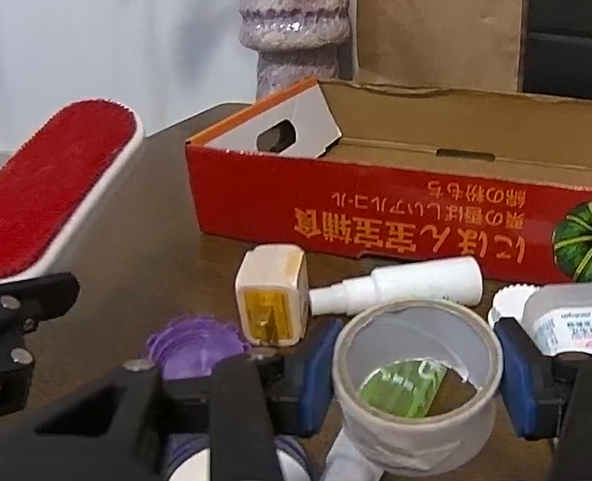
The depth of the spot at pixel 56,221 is 21.3 centimeters.
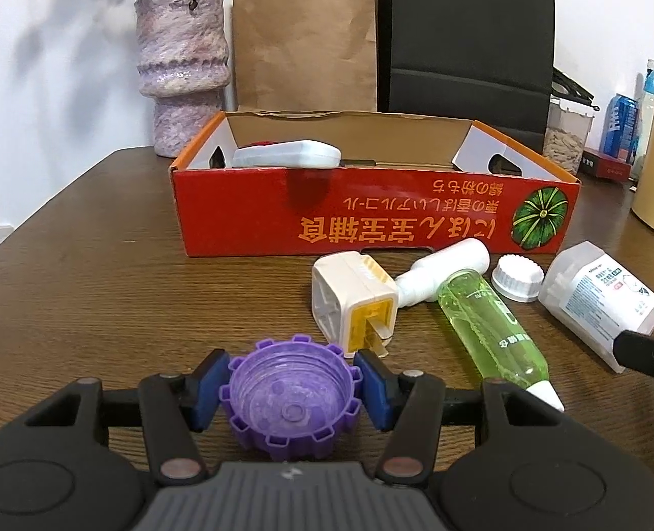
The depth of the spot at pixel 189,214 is 24.7 centimeters.
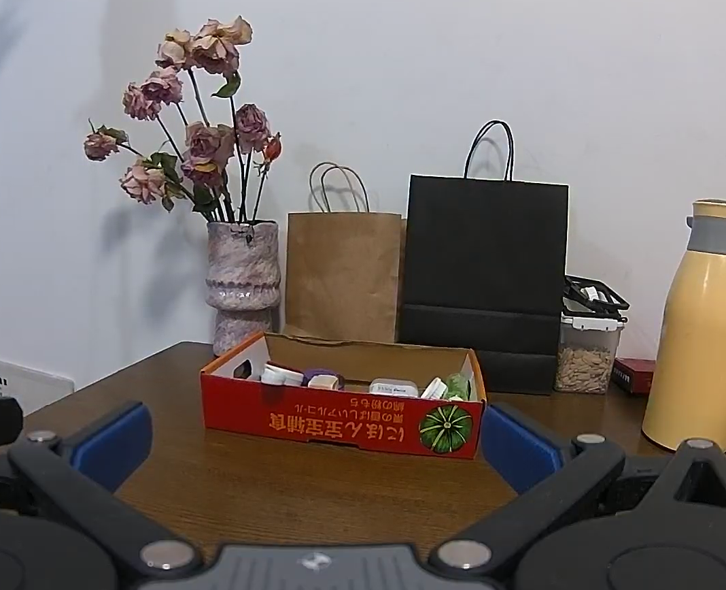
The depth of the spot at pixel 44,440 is 8.2 centimeters.
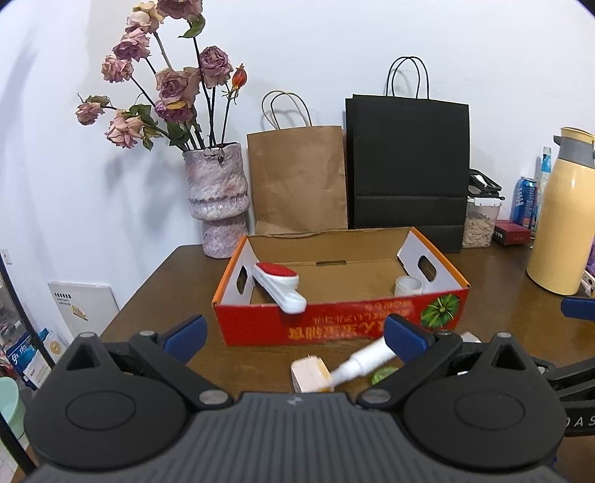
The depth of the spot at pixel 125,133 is 38.5 centimeters.
